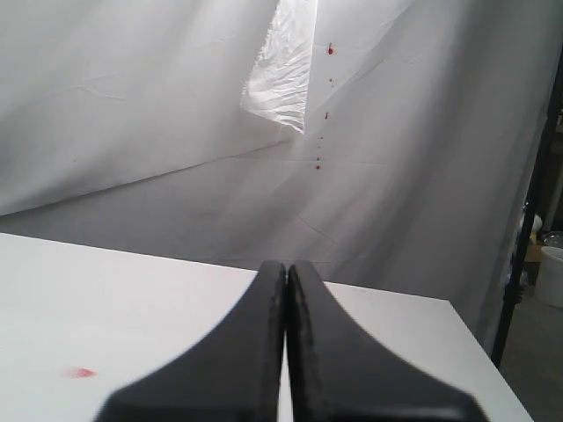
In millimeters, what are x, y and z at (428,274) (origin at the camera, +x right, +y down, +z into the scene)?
(356, 200, 1047)

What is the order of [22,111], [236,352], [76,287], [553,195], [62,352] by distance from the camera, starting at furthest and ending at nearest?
[553,195] > [22,111] > [76,287] > [62,352] > [236,352]

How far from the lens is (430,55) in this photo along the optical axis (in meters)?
0.906

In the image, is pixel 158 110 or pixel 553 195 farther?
pixel 553 195

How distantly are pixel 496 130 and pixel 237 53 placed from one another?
584 mm

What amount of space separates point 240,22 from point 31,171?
0.534m

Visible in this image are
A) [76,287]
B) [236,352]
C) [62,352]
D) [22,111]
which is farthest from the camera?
[22,111]

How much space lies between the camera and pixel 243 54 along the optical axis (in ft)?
2.898

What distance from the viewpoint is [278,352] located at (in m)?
0.075

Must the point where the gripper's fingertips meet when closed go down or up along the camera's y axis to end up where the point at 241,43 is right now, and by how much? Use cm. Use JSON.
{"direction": "up", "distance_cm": 33.2}

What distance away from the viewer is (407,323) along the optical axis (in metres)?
0.630

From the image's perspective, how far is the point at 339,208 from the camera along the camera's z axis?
0.994 m

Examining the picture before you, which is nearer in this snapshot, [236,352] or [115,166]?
[236,352]

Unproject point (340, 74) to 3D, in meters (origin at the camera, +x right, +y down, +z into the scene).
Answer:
(0.125, -0.244, 0.903)

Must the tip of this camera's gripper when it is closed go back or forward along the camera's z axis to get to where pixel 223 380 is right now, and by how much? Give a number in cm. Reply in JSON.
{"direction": "back", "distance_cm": 6.0}

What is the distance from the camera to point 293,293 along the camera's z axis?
0.098m

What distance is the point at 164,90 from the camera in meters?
0.894

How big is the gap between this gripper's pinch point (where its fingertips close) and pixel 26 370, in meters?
0.416

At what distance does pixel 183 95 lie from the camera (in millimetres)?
900

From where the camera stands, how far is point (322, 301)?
93mm

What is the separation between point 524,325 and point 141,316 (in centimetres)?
203.9

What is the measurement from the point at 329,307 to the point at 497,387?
53.5 centimetres

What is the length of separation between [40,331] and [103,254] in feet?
0.696

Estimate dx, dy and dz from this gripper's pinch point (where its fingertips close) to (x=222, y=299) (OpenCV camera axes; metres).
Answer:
(-0.084, 0.119, 0.492)

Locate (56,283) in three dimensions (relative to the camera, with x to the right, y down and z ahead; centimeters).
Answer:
(-29.9, 12.3, 58.4)

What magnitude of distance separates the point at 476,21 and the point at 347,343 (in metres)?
0.982
